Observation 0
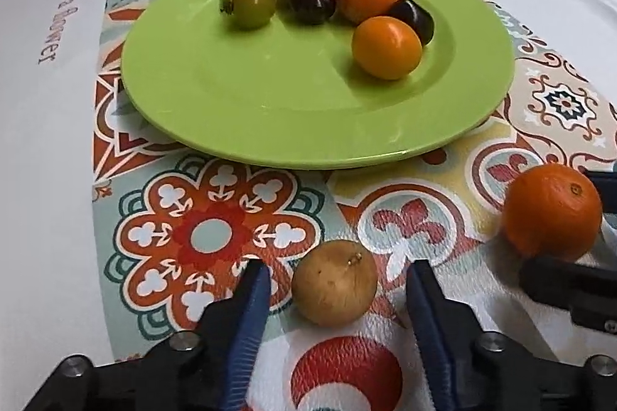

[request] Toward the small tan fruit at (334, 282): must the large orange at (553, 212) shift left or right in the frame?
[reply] left
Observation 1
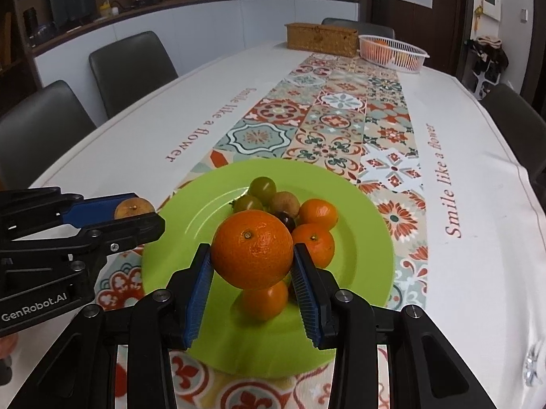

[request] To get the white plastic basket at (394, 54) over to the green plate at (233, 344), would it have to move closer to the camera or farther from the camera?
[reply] closer
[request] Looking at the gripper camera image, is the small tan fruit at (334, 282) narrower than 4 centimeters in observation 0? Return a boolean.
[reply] true
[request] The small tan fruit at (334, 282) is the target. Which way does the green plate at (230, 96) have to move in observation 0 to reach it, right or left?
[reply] right
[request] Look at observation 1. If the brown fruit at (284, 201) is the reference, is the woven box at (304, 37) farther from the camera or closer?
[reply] farther
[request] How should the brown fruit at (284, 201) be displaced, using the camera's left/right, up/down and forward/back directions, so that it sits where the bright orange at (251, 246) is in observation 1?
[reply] left: 2.9 centimeters; down: 1.1 centimeters; back: 11.6 centimeters
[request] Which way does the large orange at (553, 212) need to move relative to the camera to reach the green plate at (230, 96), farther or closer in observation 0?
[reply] farther
